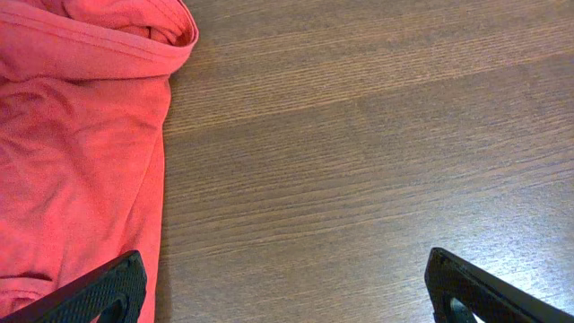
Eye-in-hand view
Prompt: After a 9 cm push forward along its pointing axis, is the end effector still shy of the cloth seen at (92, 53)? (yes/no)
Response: Yes

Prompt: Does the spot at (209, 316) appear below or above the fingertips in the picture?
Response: Below

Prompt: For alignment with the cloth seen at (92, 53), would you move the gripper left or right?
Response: Left

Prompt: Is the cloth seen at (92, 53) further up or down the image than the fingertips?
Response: Up

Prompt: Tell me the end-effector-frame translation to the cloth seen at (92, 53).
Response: Left: 14.5 cm / up: 5.0 cm / forward: 15.7 cm

